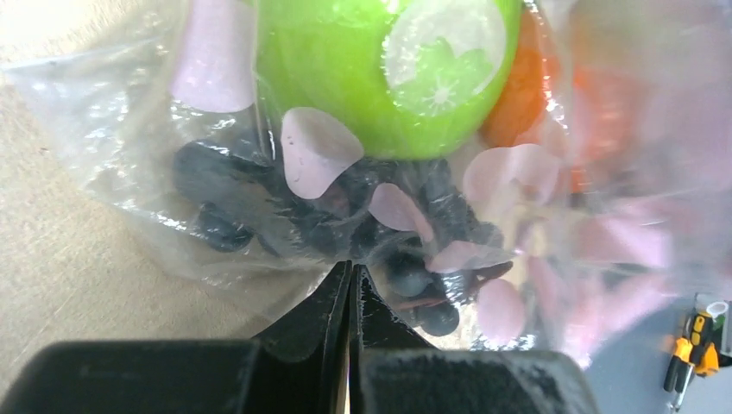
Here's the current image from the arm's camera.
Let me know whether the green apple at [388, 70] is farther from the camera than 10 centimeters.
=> No.
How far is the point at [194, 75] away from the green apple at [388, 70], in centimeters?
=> 5.1 centimeters.
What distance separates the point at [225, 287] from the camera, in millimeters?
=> 133 millimeters.
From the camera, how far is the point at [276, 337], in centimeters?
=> 7.5 centimeters.
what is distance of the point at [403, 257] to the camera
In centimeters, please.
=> 13.6 centimeters.
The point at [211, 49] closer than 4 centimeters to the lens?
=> No.
